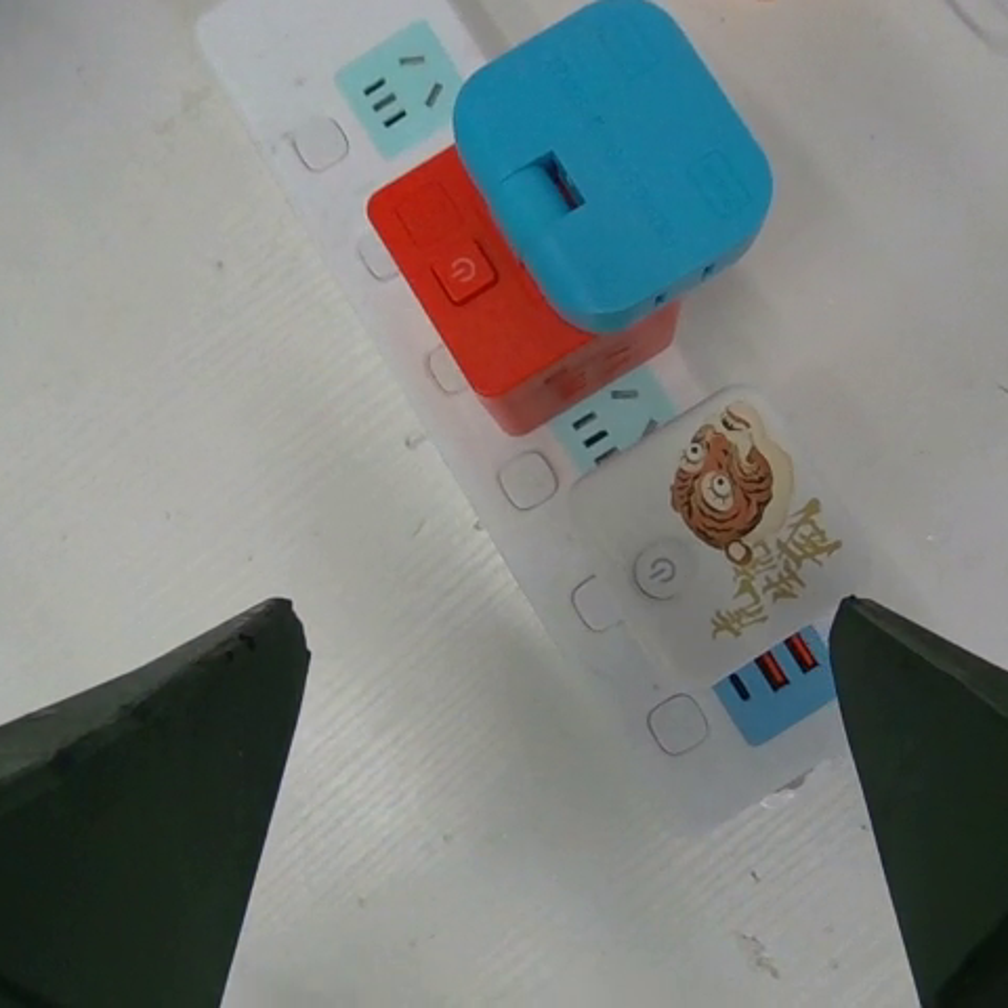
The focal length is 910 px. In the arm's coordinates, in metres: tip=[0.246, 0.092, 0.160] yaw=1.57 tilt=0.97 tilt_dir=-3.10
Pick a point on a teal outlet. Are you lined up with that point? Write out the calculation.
Teal outlet: at (400, 82)
Spot straight below the gripper: (598, 610)
Offset right in the picture ~ -0.059 m
Offset up in the picture ~ 0.160 m
Picture right, in the arm's axes = (cos(yaw), sin(yaw)) = (cos(1.57), sin(1.57)) = (0.001, 1.000)
Picture up, in the arm's axes = (-sin(yaw), cos(yaw)) = (-1.000, 0.001)
Move = offset right * picture right + offset up * picture up = -0.059 * (0.001, 1.000) + 0.160 * (-1.000, 0.001) = (-0.160, -0.059) m
Target = tip + move = (0.246, 0.092) + (-0.160, -0.059) = (0.086, 0.033) m
Distance to move = sqrt((-0.160)**2 + (-0.059)**2) = 0.171 m
Lined up (within 0.02 m)? 0.171 >= 0.02, so no
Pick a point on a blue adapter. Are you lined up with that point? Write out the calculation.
Blue adapter: at (616, 158)
Spot straight below the gripper: (598, 610)
Offset right in the picture ~ 0.008 m
Offset up in the picture ~ 0.099 m
Picture right, in the arm's axes = (cos(yaw), sin(yaw)) = (cos(1.57), sin(1.57)) = (0.001, 1.000)
Picture up, in the arm's axes = (-sin(yaw), cos(yaw)) = (-1.000, 0.001)
Move = offset right * picture right + offset up * picture up = 0.008 * (0.001, 1.000) + 0.099 * (-1.000, 0.001) = (-0.099, 0.008) m
Target = tip + move = (0.246, 0.092) + (-0.099, 0.008) = (0.147, 0.100) m
Distance to move = sqrt((-0.099)**2 + 0.008**2) = 0.099 m
Lined up (within 0.02 m)? 0.099 >= 0.02, so no
